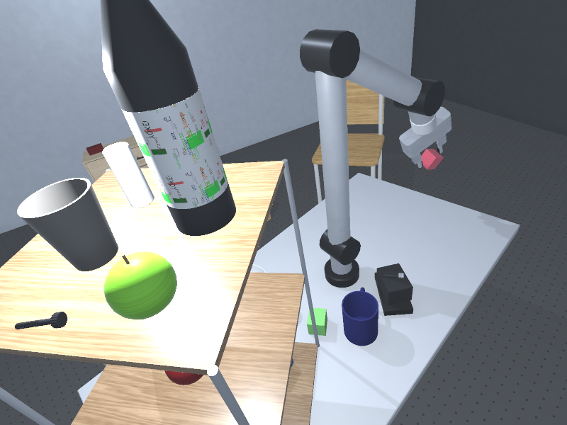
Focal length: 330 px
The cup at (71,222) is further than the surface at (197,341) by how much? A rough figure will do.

Looks like 50 mm.

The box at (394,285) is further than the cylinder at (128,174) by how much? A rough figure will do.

Looks like 394 mm.

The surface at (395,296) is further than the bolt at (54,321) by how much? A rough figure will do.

Looks like 518 mm.

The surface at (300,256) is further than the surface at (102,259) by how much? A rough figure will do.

Looks like 246 mm.

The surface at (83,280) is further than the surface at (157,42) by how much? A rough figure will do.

Looks like 81 mm.

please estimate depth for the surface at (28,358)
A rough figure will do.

Maybe 1893 mm.

